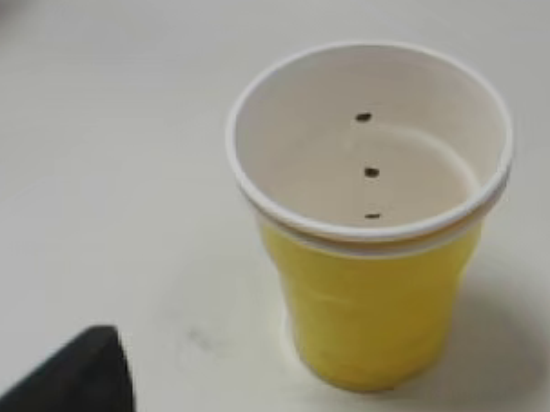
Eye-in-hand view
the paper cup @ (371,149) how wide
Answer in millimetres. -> approx. 63 millimetres
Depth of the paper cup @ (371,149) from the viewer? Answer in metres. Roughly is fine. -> approx. 0.26 metres
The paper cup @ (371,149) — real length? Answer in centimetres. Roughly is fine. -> approx. 9 centimetres
